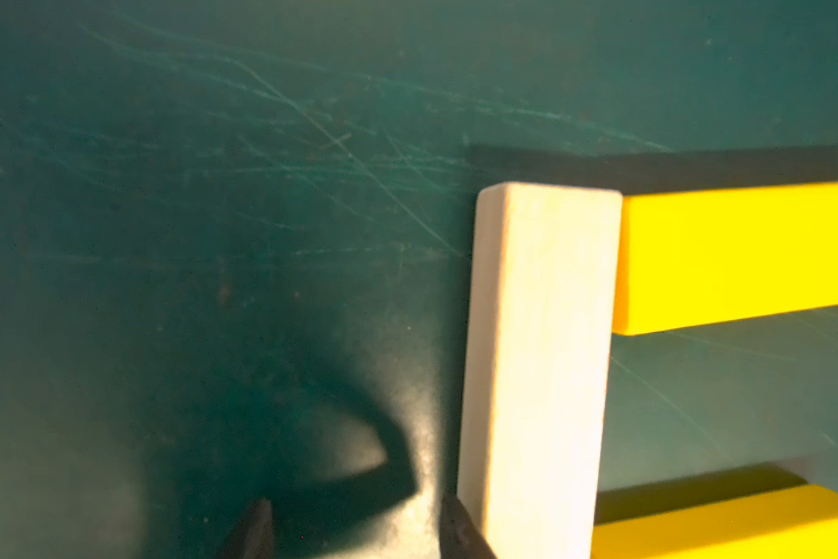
<question>how far till the fingertips are even with the yellow block at <722, 255></question>
<answer>Approx. 2.0 centimetres</answer>
<question>how much sideways and how much vertical for the gripper to target the yellow block at <722, 255></question>
<answer>Right 8.2 centimetres / up 4.5 centimetres</answer>
